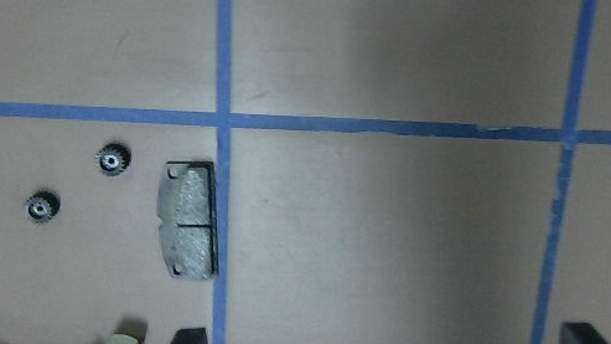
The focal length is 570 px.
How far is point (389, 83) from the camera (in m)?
0.392
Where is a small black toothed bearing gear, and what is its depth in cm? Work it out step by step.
Position in the image: (113, 159)
Edge pixels: (101, 171), (125, 147)
Size in the image = √((125 − 101)² + (171 − 147)²) = 34 px
True size ≈ 2.3 cm
Depth = focal length × true size ÷ size in the image = 570 × 2.3 ÷ 34 = 38.6 cm
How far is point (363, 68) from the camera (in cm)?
39.0
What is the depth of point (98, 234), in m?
0.420
